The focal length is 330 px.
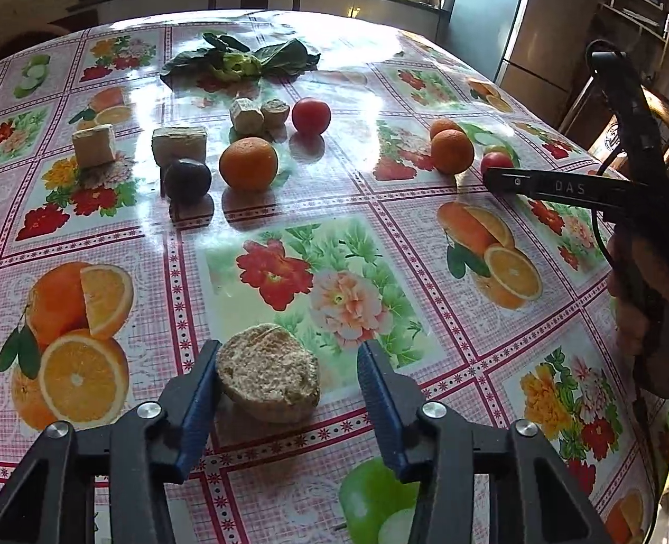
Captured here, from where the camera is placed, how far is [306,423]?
0.115m

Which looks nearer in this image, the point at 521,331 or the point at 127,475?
the point at 127,475

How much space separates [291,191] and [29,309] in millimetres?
167

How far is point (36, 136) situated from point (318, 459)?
34.8cm

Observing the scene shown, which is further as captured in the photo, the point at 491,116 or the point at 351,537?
the point at 491,116

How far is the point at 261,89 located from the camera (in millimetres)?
281

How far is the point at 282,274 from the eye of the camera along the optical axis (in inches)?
6.12

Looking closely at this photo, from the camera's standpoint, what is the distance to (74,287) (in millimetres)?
123

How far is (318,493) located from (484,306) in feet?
0.420

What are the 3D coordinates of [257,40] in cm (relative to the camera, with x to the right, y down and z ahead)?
(-9.1, -30.5, 34.0)

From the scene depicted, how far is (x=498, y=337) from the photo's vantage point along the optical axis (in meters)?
0.158

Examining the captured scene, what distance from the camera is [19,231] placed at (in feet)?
0.431

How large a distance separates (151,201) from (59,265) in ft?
0.221

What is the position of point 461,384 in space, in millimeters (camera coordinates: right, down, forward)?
(60, 52, 137)

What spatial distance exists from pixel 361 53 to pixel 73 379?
46.2cm

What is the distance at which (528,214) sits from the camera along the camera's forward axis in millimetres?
242

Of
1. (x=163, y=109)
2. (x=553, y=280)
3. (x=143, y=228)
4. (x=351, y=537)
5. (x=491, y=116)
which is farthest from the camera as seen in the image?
(x=491, y=116)

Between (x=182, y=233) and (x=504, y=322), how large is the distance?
184 millimetres

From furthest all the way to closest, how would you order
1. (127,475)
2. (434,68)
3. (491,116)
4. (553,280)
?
(434,68)
(491,116)
(553,280)
(127,475)

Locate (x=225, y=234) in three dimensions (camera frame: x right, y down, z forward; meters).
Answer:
(-0.057, -0.019, 0.163)

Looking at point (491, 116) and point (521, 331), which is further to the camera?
point (491, 116)

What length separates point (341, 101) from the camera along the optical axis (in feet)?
0.965

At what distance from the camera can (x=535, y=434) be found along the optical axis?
6.7 cm
